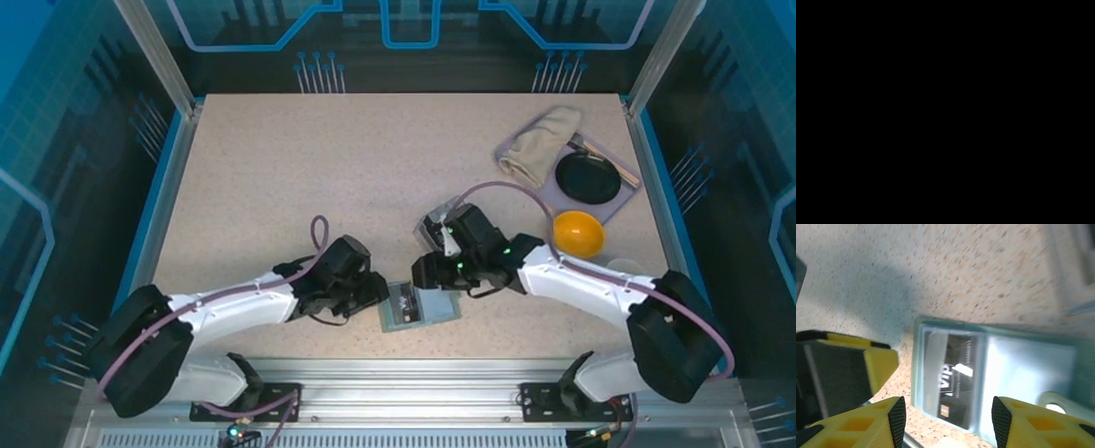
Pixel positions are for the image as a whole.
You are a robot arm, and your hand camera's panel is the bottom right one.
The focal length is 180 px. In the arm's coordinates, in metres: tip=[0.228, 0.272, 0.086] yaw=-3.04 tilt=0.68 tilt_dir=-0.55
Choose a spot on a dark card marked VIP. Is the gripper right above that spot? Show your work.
Dark card marked VIP: pixel (955, 373)
Where the gripper would land: (993, 374)
Offset right in the picture ≈ -0.036 m
Offset up in the picture ≈ -0.003 m
Picture right, in the arm's axes = (cos(yaw), sin(yaw)) = (cos(-3.04), sin(-3.04)) = (-0.995, -0.101)
Picture up, in the arm's axes = (-sin(yaw), cos(yaw)) = (0.101, -0.995)
Move = offset right × picture right + offset up × picture up = -0.036 × (-0.995, -0.101) + (-0.003) × (0.101, -0.995) = (0.036, 0.007) m
Target = tip + move = (0.228, 0.272) + (0.036, 0.007) = (0.264, 0.279) m
Length of the move = √(0.036² + 0.007²) = 0.037 m
Lined up (within 0.02 m)? 0.037 ≥ 0.02, so no
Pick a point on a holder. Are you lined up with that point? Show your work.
Holder: pixel (1029, 364)
Where the gripper would land: (993, 374)
Offset right in the picture ≈ 0.027 m
Offset up in the picture ≈ 0.010 m
Picture right, in the arm's axes = (cos(yaw), sin(yaw)) = (cos(-3.04), sin(-3.04)) = (-0.995, -0.101)
Picture up, in the arm's axes = (-sin(yaw), cos(yaw)) = (0.101, -0.995)
Move = offset right × picture right + offset up × picture up = 0.027 × (-0.995, -0.101) + 0.010 × (0.101, -0.995) = (-0.026, -0.013) m
Target = tip + move = (0.228, 0.272) + (-0.026, -0.013) = (0.202, 0.259) m
Length of the move = √((-0.026)² + (-0.013)²) = 0.029 m
Lined up (within 0.02 m)? 0.029 ≥ 0.02, so no
